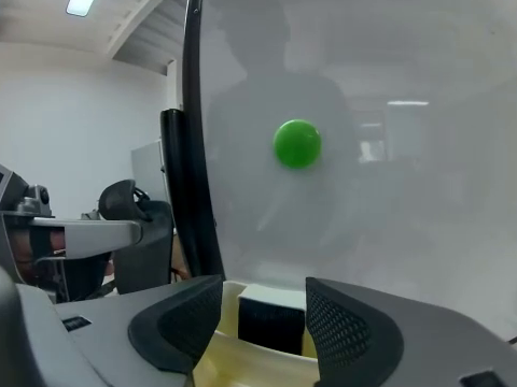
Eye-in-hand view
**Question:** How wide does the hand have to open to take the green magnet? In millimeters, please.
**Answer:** Approx. 33 millimeters.

